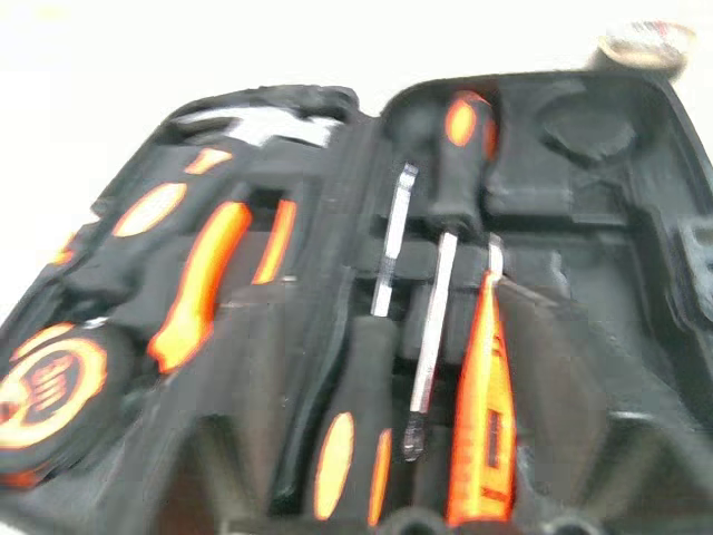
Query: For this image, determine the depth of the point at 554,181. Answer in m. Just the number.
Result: 0.187
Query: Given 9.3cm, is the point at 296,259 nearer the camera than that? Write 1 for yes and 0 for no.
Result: 0
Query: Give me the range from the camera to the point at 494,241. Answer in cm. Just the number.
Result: 18.1
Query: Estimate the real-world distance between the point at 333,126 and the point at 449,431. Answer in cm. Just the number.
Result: 16.7
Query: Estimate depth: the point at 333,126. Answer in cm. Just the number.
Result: 23.8
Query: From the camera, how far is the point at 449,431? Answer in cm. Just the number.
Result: 14.4
